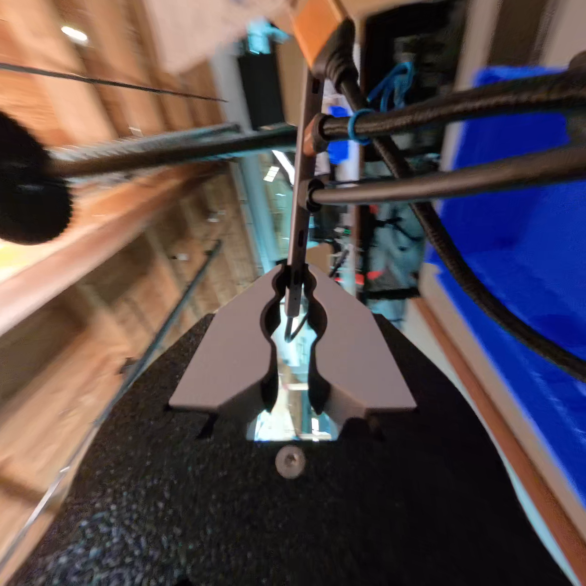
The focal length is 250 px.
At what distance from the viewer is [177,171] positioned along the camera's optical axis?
3.632 m

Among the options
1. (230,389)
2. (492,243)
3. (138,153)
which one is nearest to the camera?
(230,389)

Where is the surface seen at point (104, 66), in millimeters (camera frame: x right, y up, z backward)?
(-2407, 2886, -3135)

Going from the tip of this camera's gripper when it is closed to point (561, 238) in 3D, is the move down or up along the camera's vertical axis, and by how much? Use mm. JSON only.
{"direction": "up", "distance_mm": 44}

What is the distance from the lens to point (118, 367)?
293.1 cm

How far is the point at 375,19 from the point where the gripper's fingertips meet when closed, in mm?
1803

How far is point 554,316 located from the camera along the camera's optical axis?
25.5 centimetres

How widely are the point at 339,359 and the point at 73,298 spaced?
121.82 inches

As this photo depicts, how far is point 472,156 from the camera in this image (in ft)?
0.871

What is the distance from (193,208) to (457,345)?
5.287m

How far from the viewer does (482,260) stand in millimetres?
332

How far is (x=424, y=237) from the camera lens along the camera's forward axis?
2238 mm

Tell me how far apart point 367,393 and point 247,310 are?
54 millimetres

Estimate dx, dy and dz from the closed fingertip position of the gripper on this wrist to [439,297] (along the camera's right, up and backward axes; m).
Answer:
(0.329, -0.024, -0.400)

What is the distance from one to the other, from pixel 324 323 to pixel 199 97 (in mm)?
6413

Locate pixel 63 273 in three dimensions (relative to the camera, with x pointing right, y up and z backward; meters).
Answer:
(-1.384, 0.115, -1.484)

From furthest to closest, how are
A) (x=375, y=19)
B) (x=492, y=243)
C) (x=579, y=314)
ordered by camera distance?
(x=375, y=19) → (x=492, y=243) → (x=579, y=314)

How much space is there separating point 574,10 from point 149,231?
3915mm

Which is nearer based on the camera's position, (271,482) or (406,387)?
(271,482)

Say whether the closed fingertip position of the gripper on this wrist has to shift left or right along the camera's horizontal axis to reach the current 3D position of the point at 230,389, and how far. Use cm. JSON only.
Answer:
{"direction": "left", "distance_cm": 1.7}

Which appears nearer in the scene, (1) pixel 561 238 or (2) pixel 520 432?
(1) pixel 561 238

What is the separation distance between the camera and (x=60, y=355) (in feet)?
7.541

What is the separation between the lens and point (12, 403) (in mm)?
1916

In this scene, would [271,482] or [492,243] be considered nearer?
[271,482]

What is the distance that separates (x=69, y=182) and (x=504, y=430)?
1.387 metres

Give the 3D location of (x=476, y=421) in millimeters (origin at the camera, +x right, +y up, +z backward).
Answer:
(46, -32, -61)

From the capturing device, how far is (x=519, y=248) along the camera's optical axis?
1.042 feet
